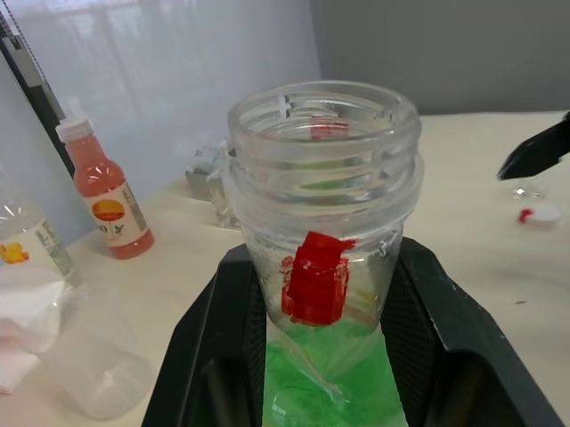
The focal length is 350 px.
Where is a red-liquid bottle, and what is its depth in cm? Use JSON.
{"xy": [103, 198], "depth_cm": 46.1}
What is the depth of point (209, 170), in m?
0.582
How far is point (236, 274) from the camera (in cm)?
7.2
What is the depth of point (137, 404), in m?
0.305
